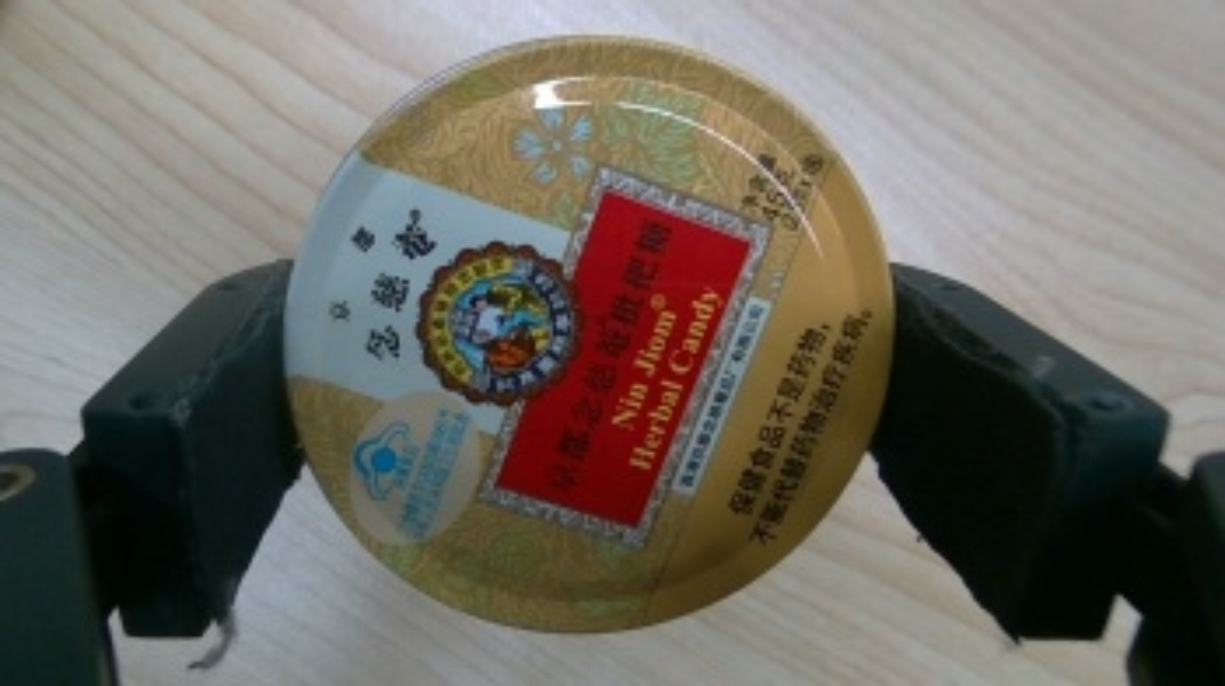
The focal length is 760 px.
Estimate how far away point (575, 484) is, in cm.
7.7
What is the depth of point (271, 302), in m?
0.082
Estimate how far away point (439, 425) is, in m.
0.076
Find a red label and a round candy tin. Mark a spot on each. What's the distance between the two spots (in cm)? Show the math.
Red label: at (659, 264), depth ~ 7.3 cm
Round candy tin: at (593, 316), depth ~ 7.4 cm
Offset in the image plane ~ 0.8 cm
Depth offset = 7.4 - 7.3 = 0.1 cm
Distance = sqrt(offset in the image plane**2 + depth offset**2) = sqrt(0.8**2 + 0.1**2) = 0.8 cm
